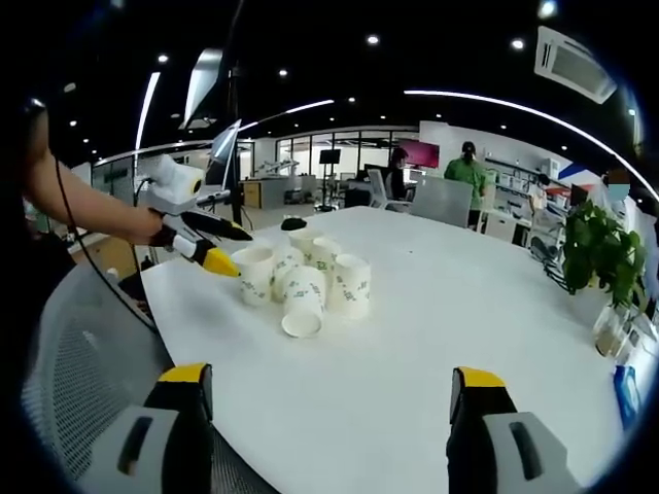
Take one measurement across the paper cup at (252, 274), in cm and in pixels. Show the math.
Physical size ~ 10.0 cm
Opposite edges: (252, 247), (252, 305)
Size in pixels = 305 - 247 = 58 px
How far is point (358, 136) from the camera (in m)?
4.84
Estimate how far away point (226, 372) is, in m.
0.22
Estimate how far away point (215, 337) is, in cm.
27.1
